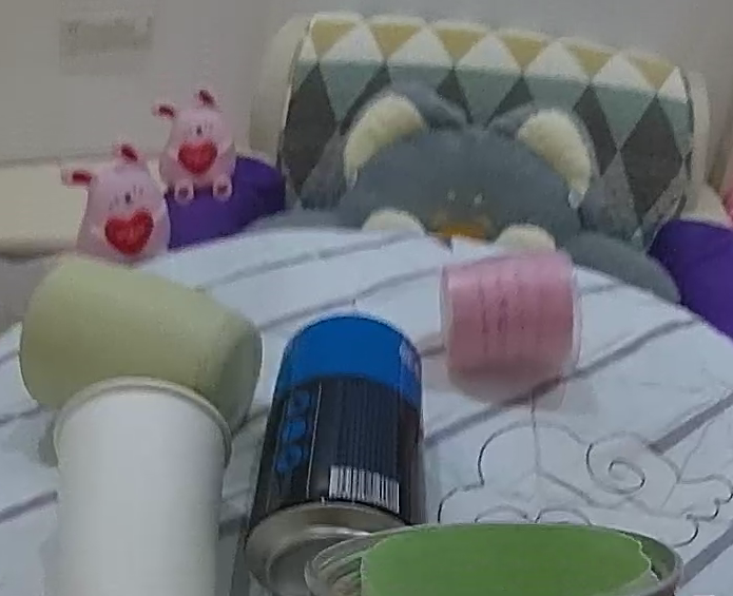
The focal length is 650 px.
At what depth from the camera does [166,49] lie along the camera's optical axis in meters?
1.253

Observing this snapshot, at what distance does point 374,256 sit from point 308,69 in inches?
27.46

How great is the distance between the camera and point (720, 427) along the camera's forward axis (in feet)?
1.009

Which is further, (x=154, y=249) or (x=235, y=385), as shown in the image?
(x=154, y=249)

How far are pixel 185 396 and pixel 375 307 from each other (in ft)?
0.611

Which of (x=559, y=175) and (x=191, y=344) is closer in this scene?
(x=191, y=344)

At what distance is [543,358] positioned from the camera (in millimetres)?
330

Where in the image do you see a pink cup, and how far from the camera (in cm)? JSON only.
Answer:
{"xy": [512, 310], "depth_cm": 32.2}

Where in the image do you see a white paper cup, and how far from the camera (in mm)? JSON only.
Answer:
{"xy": [137, 529], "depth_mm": 188}

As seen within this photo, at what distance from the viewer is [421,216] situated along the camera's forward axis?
0.903 meters

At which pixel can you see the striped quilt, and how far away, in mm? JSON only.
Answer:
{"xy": [717, 550], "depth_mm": 237}

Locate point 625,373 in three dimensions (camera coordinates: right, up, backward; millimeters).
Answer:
(147, -41, -348)

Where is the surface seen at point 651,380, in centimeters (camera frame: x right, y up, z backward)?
(16.1, -4.3, -34.3)

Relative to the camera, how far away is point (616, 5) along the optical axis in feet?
3.362

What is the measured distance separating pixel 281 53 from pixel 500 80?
37.1 centimetres

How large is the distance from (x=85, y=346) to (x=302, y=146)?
0.829 meters

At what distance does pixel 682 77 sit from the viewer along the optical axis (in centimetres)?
98.9

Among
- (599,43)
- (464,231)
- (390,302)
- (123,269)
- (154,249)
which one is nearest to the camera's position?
(123,269)

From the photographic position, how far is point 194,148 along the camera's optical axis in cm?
90.1

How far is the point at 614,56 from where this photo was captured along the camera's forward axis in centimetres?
101.4

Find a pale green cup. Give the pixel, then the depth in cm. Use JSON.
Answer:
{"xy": [137, 347], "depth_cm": 27.1}
